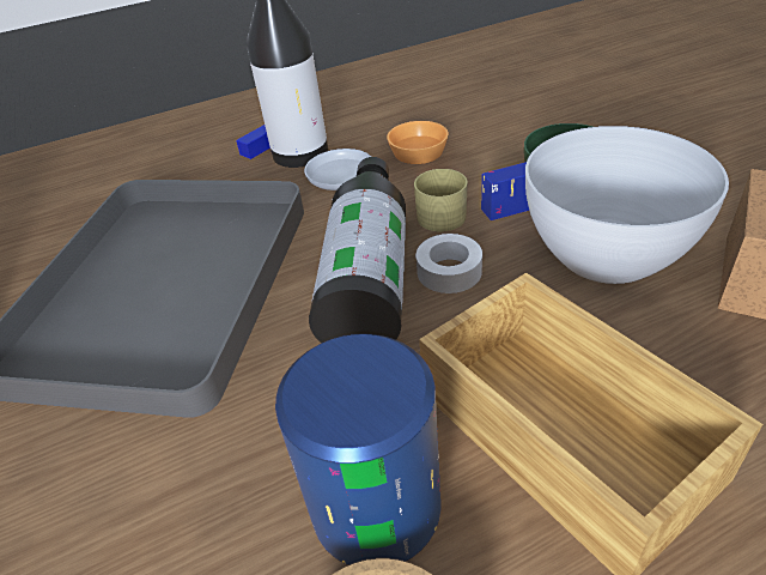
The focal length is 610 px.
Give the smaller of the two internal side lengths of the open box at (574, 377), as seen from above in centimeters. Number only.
8
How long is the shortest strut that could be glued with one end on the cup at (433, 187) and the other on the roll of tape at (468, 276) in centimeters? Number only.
3
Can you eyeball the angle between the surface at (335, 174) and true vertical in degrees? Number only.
90
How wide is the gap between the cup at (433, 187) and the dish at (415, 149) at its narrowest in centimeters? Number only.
7
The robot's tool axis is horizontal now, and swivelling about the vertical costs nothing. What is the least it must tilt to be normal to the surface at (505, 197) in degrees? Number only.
0
